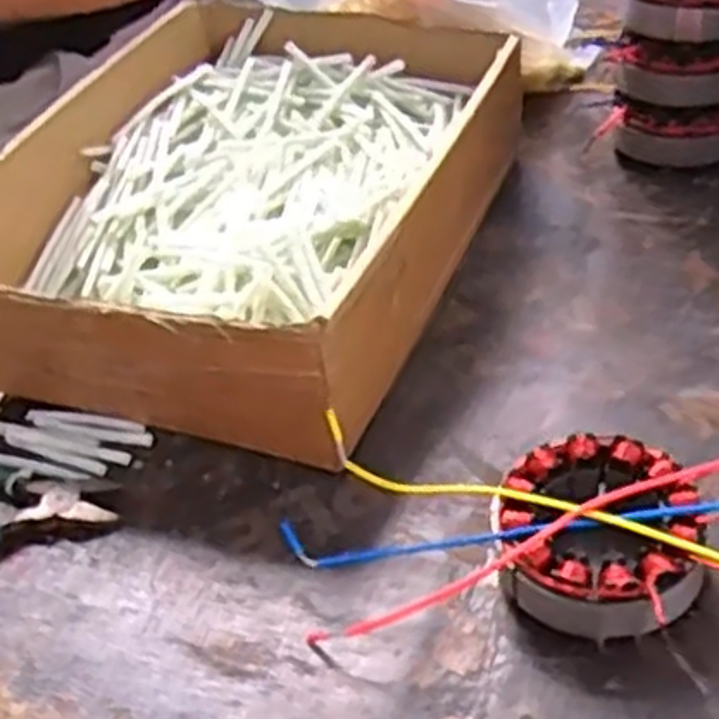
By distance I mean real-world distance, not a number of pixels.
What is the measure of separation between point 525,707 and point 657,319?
0.812 feet

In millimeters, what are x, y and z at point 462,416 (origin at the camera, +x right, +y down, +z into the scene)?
(52, 28, 552)

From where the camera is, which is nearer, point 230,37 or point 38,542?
point 38,542

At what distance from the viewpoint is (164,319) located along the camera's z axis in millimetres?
494

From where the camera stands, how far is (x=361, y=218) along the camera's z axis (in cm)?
57.7

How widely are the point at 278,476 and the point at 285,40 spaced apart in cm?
33.5

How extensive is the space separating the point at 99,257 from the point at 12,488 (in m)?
0.15

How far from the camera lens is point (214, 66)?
739 millimetres

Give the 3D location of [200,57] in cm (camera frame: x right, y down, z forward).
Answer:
(-10.8, -20.6, 74.7)

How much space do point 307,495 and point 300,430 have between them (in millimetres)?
34

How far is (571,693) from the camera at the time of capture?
432mm

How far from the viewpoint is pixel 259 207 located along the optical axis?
615 millimetres

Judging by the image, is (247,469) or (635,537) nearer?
(635,537)

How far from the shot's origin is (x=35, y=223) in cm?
62.7

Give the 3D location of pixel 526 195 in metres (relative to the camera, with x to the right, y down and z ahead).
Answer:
(0.108, -0.106, 0.704)

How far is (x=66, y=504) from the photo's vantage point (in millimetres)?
524

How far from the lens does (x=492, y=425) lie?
1.788 feet

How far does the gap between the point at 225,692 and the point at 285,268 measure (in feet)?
0.70

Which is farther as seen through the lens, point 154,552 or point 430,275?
point 430,275

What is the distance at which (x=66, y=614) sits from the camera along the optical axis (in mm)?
487

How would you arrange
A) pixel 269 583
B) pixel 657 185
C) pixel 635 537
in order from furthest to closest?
pixel 657 185 > pixel 269 583 > pixel 635 537

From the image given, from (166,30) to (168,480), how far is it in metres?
0.33

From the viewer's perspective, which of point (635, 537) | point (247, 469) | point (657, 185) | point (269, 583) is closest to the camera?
point (635, 537)
